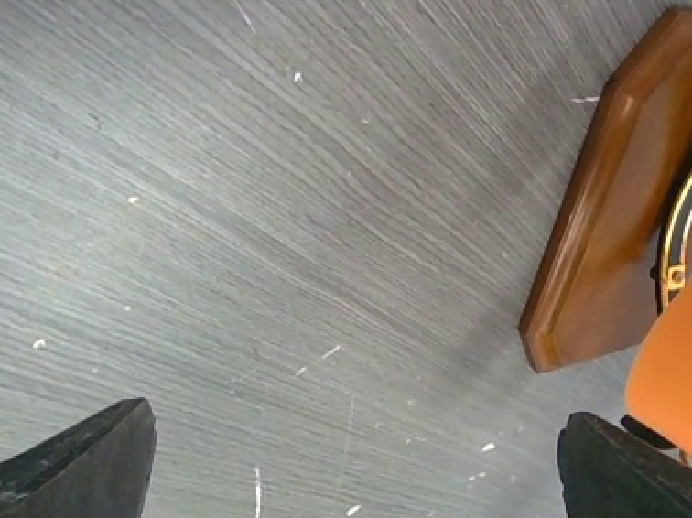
Prompt: Give me the depth of point 178,53. Give it in centimetres. Use a full sentence.
Response: The distance from the camera to point 178,53 is 24.0 cm.

Prompt: Give me the depth of point 687,356. Give it in centimetres. Use a full sentence.
Response: The distance from the camera to point 687,356 is 25.2 cm.

Prompt: Give me the depth of point 434,220. Give it in centimetres. Use a full sentence.
Response: The distance from the camera to point 434,220 is 33.9 cm.

